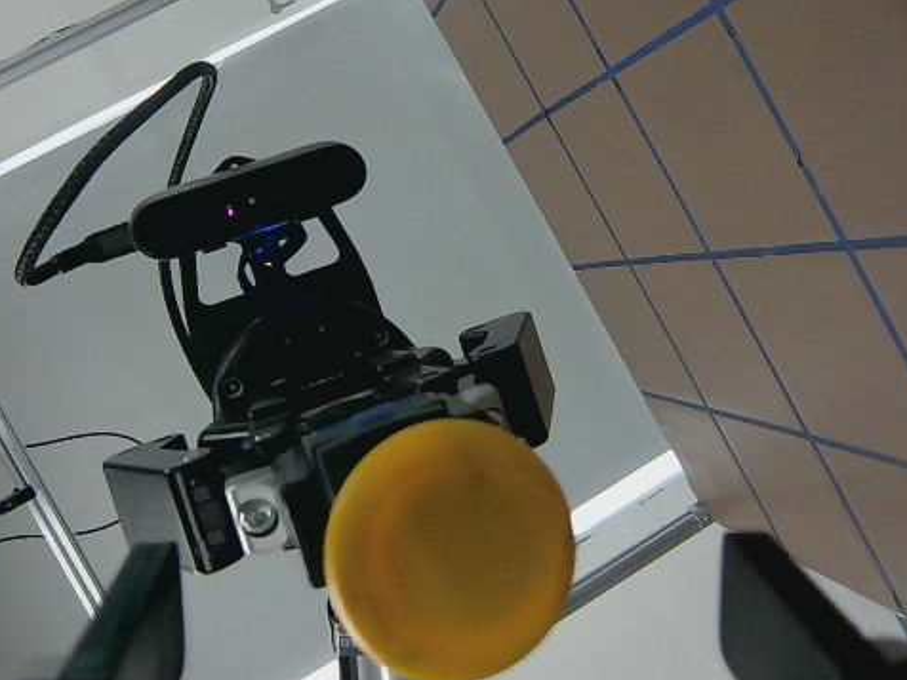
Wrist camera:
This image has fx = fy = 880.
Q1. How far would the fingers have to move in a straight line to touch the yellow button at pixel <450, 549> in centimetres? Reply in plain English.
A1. 0.3 cm from the fingertips.

